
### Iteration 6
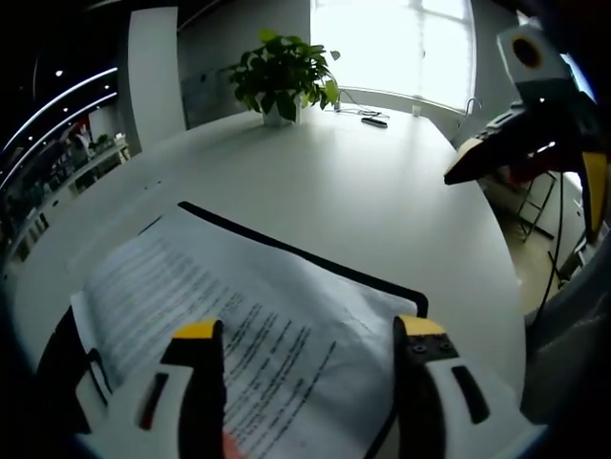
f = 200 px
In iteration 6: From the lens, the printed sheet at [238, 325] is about 11.6 cm away.
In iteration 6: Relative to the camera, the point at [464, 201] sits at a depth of 25.1 cm.

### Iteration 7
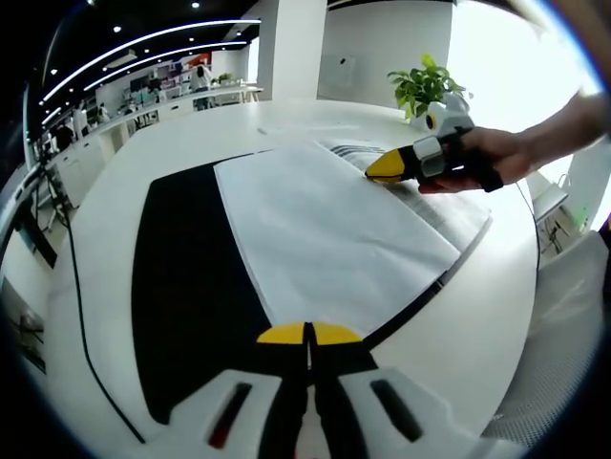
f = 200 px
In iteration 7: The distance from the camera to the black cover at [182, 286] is 13.3 cm.
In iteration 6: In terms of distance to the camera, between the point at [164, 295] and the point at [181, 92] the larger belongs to the point at [181, 92].
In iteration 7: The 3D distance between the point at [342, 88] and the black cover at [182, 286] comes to 347.6 cm.
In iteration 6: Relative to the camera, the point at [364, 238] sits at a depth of 19.2 cm.
